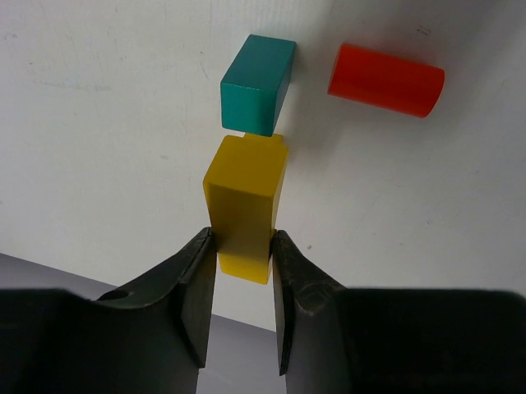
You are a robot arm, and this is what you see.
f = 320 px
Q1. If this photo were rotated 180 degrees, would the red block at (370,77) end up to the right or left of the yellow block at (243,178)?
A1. left

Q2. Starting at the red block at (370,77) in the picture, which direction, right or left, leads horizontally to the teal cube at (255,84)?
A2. left

